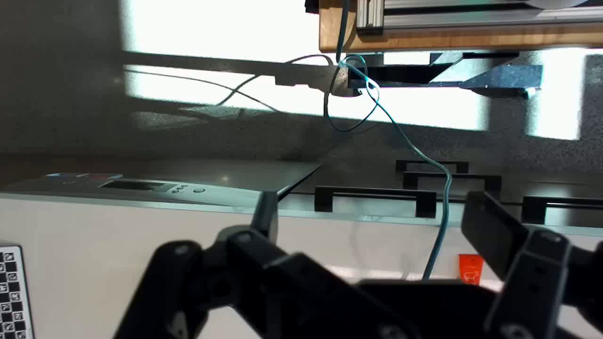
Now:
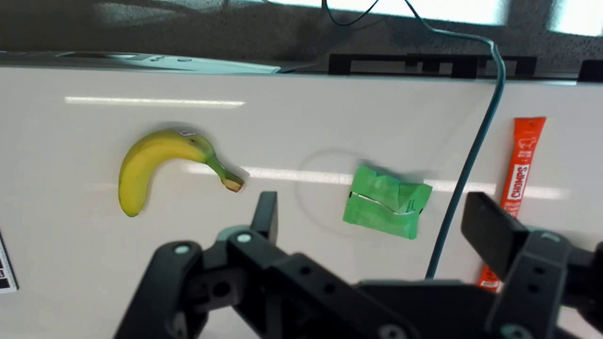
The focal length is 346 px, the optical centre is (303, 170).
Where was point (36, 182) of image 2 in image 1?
[70, 292]
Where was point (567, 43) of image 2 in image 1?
[546, 145]
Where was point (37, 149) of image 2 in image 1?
[75, 265]
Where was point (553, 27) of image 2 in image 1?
[531, 132]
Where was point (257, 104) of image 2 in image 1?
hidden
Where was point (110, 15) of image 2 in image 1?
[143, 121]
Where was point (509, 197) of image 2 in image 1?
hidden
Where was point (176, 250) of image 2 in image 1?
on the gripper
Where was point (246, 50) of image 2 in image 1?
[258, 150]
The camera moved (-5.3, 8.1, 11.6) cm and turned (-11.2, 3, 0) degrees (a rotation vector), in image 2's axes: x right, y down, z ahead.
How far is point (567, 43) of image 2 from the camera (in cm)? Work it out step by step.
Match in image 1: (546, 145)
Lens distortion: small
Without the rotation = (546, 145) rotated by (11.2, -3, 0) degrees = (527, 77)
Disparity in x = 527 - 567 = -40 px
Pixels from centre = 527 - 303 = 224 px
Depth = (focal length · move right - pixels from centre · move ahead) / disparity = (346 · (-5.3) - 224 · 11.6) / (-40) = (-1833.8 - 2598.4) / (-40) = -4432.2 / (-40) = 110.8 cm
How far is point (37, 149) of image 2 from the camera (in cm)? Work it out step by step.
Match in image 1: (75, 265)
Lens distortion: small
Without the rotation = (75, 265) rotated by (11.2, -3, 0) degrees = (56, 197)
Disparity in y = 197 - 149 = 48 px
Pixels from centre = 197 - 170 = 27 px
Depth = (focal length · move down - pixels from centre · move ahead) / disparity = (346 · 8.1 - 27 · 11.6) / 48 = (2802.6 - 313.2) / 48 = 2489.4 / 48 = 51.9 cm
